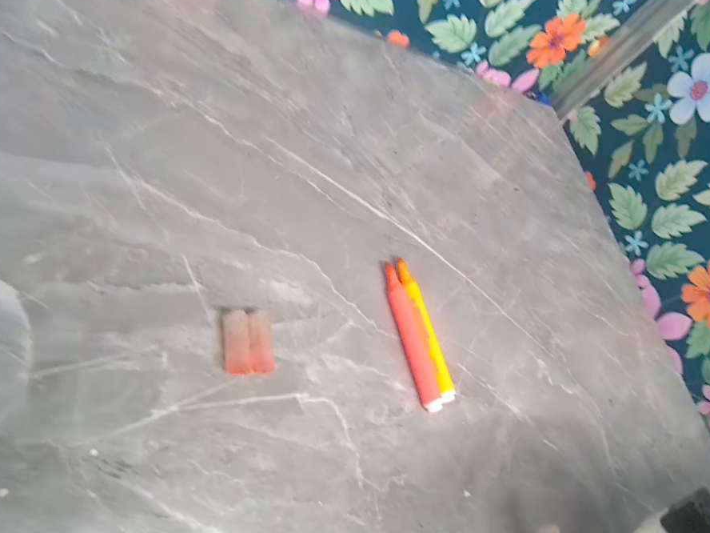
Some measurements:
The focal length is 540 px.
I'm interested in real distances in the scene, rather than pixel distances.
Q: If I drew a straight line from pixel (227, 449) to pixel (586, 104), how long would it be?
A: About 80.5 centimeters
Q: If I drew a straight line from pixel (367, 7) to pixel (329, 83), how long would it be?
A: About 15.6 centimeters
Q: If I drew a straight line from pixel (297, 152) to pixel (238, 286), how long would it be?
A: About 14.5 centimeters
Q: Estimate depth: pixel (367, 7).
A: About 65.1 centimeters
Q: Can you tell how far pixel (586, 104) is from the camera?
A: About 87.9 centimeters
